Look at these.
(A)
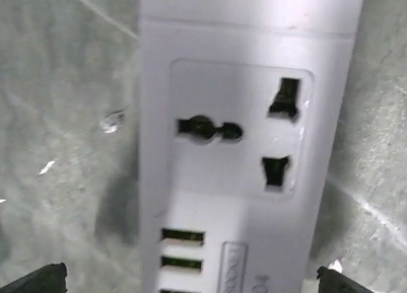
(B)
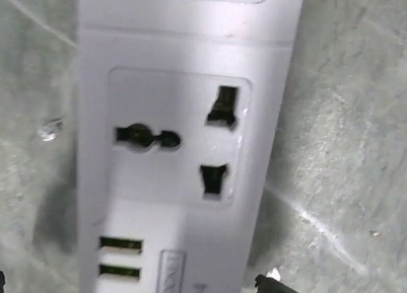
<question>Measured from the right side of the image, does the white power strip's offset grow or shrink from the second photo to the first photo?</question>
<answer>Shrink</answer>
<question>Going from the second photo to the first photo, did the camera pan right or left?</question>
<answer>Left</answer>
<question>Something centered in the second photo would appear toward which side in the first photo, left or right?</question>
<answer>Right</answer>
